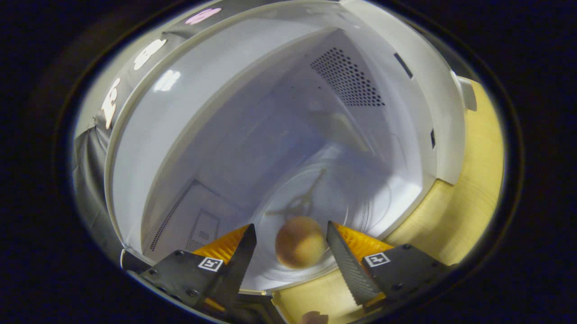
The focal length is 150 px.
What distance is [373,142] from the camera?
13.5 centimetres

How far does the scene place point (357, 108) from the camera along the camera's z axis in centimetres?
10.9

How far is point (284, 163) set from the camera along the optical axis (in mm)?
309

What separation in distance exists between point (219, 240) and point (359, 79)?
179 millimetres

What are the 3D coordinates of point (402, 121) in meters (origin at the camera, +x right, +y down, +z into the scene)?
(0.082, -0.036, 0.075)

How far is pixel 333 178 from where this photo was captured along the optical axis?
0.216 meters

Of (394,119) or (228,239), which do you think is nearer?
(394,119)

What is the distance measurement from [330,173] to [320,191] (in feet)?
0.125

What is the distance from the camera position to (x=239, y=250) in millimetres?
89

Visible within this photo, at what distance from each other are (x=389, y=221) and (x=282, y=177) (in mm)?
228

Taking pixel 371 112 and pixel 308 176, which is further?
pixel 308 176

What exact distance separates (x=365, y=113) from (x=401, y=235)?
0.170 meters

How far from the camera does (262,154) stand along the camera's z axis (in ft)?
0.943

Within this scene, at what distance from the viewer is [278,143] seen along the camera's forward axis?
0.297 metres

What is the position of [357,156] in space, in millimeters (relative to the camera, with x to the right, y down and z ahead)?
(105, -15, 205)

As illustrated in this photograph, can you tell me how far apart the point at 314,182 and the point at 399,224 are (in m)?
0.154

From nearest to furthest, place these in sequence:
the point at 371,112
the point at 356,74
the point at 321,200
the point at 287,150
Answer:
the point at 356,74 < the point at 371,112 < the point at 321,200 < the point at 287,150

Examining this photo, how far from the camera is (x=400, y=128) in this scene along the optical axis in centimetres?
8.3

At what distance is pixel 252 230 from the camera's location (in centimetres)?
14.2

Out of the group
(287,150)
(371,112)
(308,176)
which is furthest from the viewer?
(287,150)

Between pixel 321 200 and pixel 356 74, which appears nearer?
pixel 356 74

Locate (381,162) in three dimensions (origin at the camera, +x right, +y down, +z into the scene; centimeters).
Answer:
(11.3, -0.4, 15.1)

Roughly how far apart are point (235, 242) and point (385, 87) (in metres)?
0.168
